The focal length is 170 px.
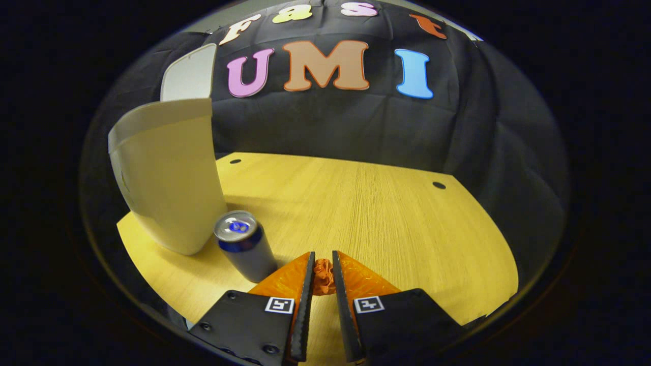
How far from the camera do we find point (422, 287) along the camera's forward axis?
0.586ft

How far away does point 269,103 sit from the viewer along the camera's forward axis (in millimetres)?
594

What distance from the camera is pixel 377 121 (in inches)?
22.05

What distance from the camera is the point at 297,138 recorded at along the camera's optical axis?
2.211ft

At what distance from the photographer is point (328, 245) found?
0.27m

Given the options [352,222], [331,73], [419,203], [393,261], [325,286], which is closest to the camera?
[325,286]

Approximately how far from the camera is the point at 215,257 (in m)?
0.23

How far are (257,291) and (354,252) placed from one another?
201mm

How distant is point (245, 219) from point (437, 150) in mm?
730

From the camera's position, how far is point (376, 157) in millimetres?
648

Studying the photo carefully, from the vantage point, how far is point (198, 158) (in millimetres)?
215

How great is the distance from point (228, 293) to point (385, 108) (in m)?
0.71

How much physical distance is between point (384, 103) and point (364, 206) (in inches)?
18.73

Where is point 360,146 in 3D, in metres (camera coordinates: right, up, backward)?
(0.159, 0.246, -0.637)

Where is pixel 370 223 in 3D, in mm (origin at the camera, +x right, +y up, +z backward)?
(97, -54, -320)

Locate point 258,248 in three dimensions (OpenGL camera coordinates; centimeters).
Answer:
(-6.8, -6.0, -16.3)

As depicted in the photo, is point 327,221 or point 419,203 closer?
point 327,221

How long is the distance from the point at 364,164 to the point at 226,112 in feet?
2.44

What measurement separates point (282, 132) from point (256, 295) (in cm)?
73.1

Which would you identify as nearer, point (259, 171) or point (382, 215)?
point (382, 215)

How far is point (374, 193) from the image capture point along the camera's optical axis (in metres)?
0.43

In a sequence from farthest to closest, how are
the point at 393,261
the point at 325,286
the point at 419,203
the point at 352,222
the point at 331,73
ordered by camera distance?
the point at 331,73
the point at 419,203
the point at 352,222
the point at 393,261
the point at 325,286
